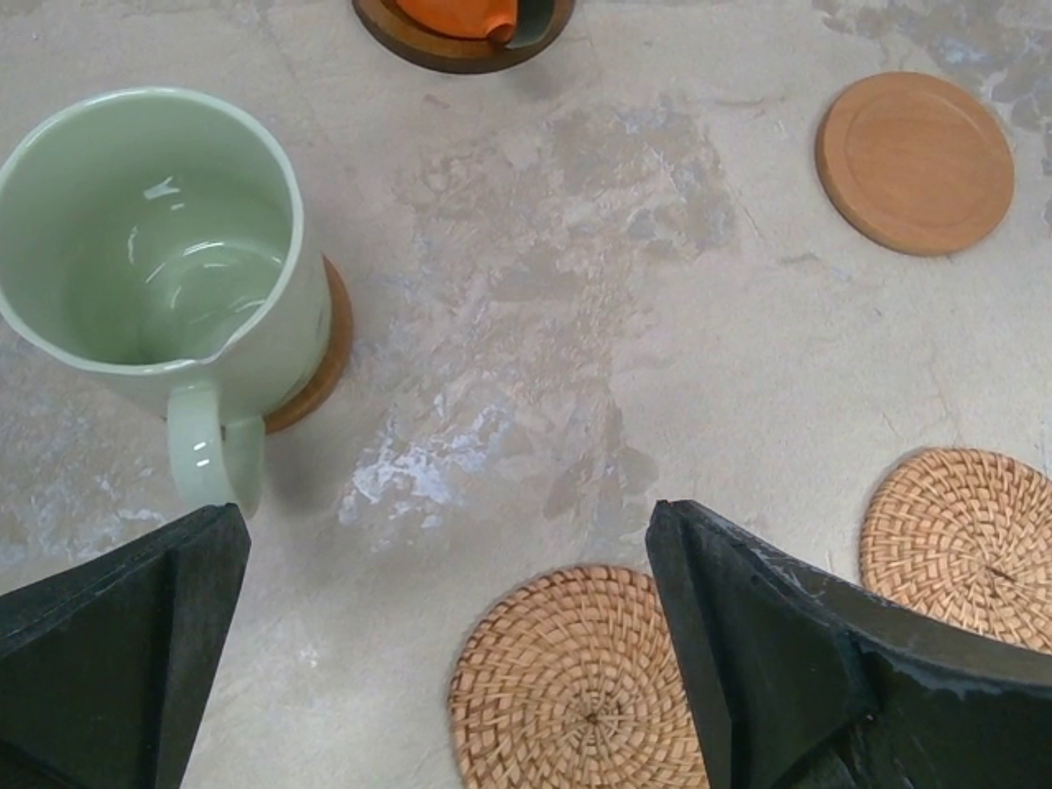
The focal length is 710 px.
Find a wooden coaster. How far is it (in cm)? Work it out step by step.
Location: (914, 163)
Edge pixels: (844, 92), (986, 234)
Apparent size = √((986 - 844)² + (234 - 92)²) = 201 px
True size ≈ 9.0 cm
Distance = focal length · true size / apparent size = 710 · 9.0 / 201 = 31.8 cm
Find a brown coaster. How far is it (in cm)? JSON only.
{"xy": [977, 541], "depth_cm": 27.8}
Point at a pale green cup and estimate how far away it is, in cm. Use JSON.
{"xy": [150, 255], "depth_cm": 25.8}
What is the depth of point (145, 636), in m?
0.105
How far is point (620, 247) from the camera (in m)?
0.304
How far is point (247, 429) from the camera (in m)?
0.247
